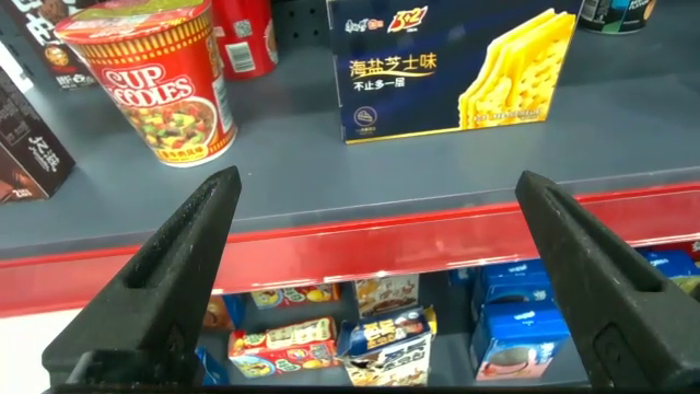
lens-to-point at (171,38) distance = 21.4 centimeters
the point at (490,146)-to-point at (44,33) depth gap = 9.6 centimeters
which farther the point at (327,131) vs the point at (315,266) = The point at (327,131)
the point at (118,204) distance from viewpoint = 26.0 centimeters
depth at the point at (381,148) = 27.8 centimeters
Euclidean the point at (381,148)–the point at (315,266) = 10.5 centimeters
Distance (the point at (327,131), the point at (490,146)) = 13.0 centimeters
